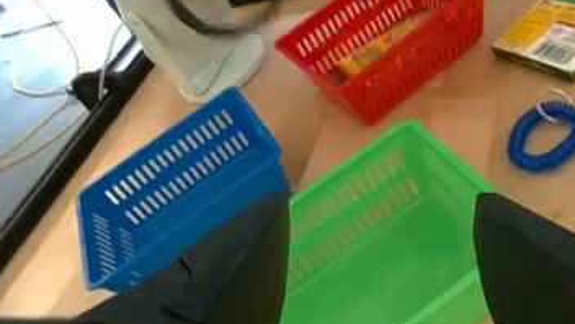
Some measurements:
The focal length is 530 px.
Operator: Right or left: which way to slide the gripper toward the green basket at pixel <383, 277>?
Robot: right
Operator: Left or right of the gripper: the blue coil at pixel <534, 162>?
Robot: right
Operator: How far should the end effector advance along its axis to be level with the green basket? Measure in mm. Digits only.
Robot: 170
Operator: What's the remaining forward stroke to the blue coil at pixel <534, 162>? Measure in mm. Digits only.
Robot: 203
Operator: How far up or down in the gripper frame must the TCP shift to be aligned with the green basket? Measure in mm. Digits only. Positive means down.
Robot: 139
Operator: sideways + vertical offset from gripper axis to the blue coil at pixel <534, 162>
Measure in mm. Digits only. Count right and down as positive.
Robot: (115, 78)
